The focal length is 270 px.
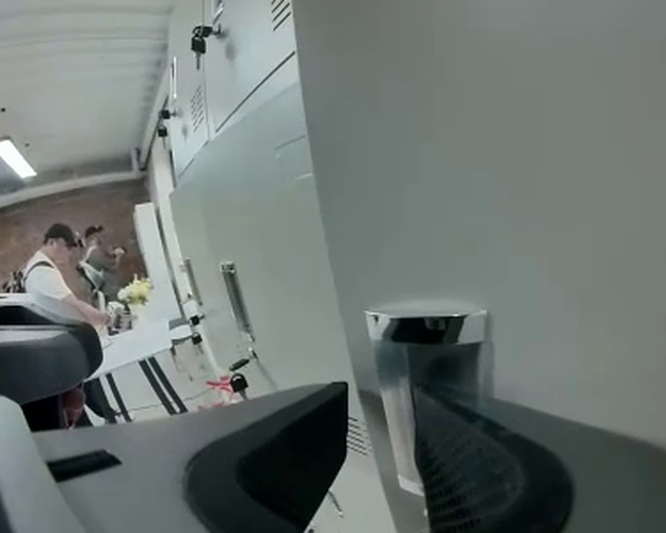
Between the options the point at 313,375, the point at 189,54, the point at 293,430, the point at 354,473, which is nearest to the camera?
the point at 293,430

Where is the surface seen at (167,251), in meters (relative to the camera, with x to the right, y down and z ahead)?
(-2.402, -0.199, 3.701)

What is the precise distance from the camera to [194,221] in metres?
0.457

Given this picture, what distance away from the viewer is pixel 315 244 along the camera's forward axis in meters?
0.219

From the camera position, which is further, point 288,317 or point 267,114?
point 288,317

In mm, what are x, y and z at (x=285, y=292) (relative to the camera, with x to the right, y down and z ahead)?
(-48, 26, 272)

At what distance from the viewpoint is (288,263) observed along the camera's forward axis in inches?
9.99

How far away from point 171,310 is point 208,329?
3740 mm

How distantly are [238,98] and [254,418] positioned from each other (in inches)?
13.01

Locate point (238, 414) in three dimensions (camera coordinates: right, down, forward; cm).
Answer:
(-2.7, 4.2, 7.1)

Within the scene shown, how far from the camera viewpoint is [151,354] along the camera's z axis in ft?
4.935

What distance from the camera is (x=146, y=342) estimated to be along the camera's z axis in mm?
1607

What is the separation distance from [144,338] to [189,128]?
5.637 feet

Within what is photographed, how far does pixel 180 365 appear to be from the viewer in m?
2.730

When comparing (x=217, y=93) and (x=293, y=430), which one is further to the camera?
(x=217, y=93)

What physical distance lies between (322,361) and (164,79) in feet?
9.338

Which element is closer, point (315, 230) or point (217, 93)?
point (315, 230)

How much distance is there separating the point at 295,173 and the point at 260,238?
0.092 metres

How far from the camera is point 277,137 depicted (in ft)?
0.726

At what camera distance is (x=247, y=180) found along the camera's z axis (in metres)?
0.274

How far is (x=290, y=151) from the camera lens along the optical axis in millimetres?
215

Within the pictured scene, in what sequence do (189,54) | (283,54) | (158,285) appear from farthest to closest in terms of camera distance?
(158,285) > (189,54) > (283,54)

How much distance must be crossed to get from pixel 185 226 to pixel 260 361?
315 mm
